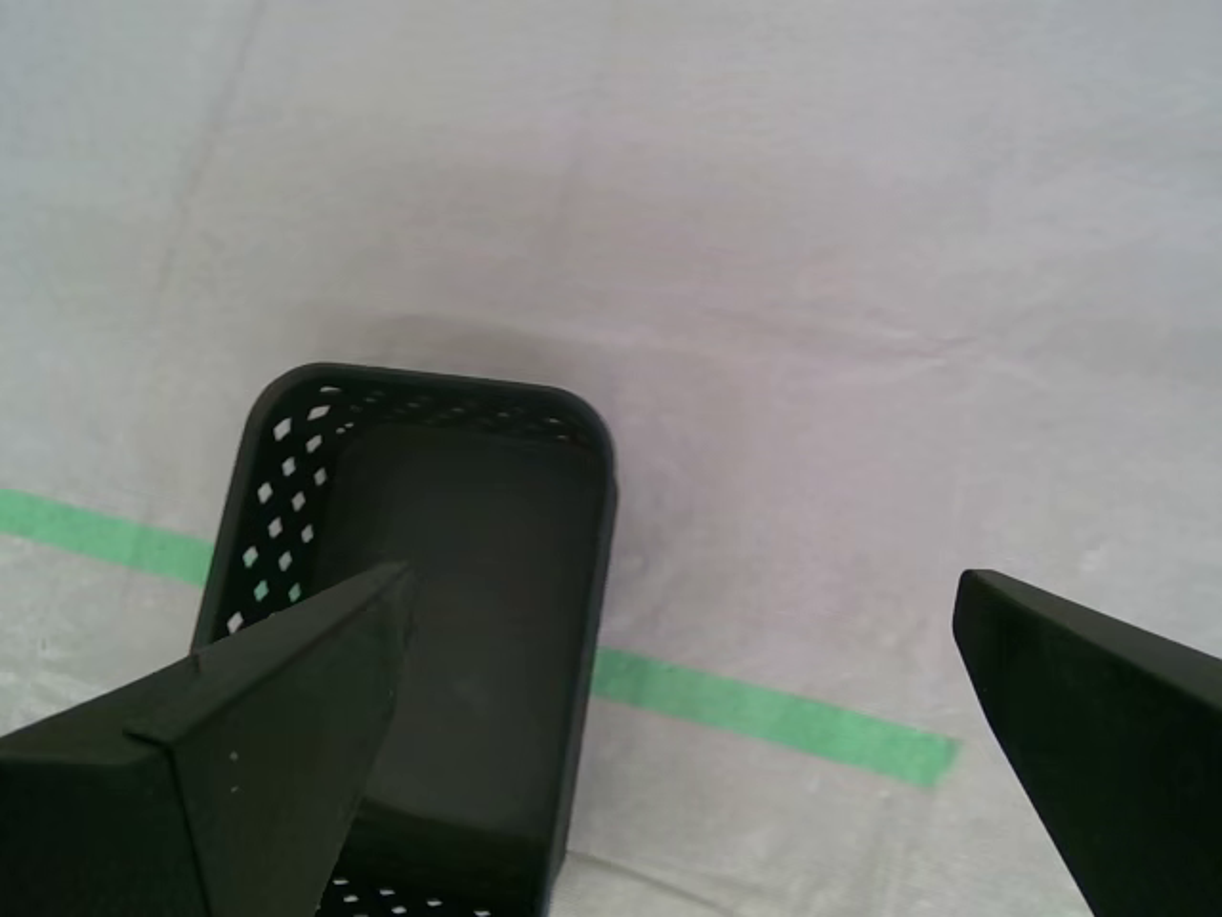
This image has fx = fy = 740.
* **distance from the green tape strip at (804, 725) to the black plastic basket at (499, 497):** 15 centimeters
